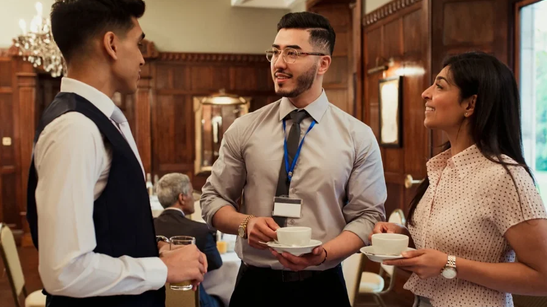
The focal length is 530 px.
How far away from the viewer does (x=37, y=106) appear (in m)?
8.53

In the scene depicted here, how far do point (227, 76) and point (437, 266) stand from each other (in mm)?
7972

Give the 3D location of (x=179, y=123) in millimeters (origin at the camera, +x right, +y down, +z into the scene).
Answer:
(-1630, -516, 9130)

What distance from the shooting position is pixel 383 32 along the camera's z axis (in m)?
5.80

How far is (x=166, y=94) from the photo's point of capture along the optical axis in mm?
9056

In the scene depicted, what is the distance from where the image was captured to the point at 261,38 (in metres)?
9.32

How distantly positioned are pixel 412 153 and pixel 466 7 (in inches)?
58.2

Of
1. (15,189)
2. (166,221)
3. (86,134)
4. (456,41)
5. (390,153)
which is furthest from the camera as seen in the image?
(15,189)

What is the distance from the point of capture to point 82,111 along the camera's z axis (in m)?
1.26

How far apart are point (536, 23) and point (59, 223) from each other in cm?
438

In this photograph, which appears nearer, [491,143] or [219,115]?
[491,143]

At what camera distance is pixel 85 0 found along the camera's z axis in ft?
4.49

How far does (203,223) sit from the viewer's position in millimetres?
3411

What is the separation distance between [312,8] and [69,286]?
7328 mm

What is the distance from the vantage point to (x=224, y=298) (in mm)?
3708

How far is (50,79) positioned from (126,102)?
50.1 inches

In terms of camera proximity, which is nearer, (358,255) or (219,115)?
(358,255)

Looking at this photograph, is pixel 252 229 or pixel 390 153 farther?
pixel 390 153

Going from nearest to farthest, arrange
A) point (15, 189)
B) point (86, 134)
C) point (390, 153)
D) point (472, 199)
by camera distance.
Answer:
point (86, 134), point (472, 199), point (390, 153), point (15, 189)

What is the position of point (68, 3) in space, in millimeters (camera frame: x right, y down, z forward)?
(-531, -388, 1369)

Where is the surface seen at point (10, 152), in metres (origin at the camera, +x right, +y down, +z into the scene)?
(-4.16, -0.02, 8.42)

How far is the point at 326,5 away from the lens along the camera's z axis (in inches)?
311

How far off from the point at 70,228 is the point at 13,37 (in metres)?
8.36
